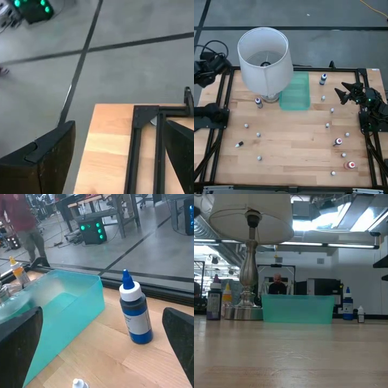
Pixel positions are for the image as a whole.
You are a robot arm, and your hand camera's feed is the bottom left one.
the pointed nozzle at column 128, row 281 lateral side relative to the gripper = right
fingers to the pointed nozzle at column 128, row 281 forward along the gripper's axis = 4.6 inches
